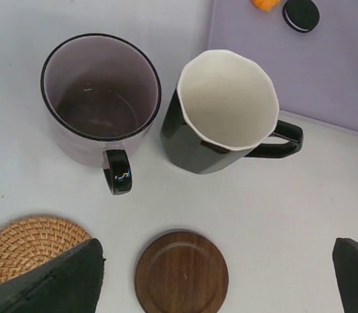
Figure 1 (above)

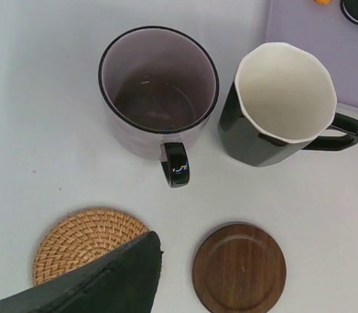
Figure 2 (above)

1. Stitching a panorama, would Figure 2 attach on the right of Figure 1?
no
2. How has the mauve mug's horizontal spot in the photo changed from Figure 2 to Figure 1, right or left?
left
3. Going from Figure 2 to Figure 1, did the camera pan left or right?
right
